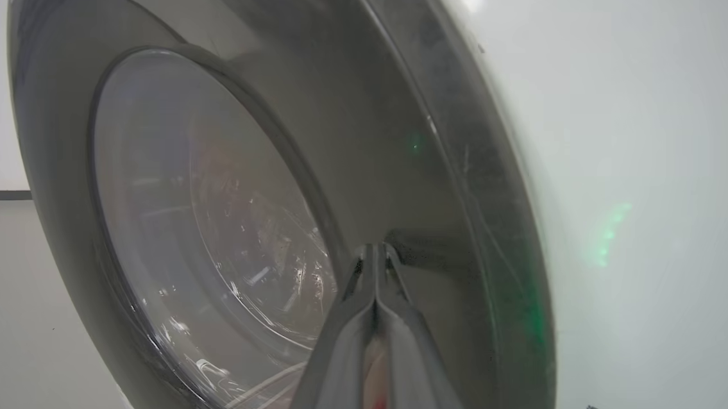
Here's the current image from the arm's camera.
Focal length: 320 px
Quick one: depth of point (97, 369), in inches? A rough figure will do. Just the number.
25
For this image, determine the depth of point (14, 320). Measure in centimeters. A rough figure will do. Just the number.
70
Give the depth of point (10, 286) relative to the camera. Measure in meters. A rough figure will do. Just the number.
0.78
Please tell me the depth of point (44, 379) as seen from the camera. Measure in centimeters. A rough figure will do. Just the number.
60
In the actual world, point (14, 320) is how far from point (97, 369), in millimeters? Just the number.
291
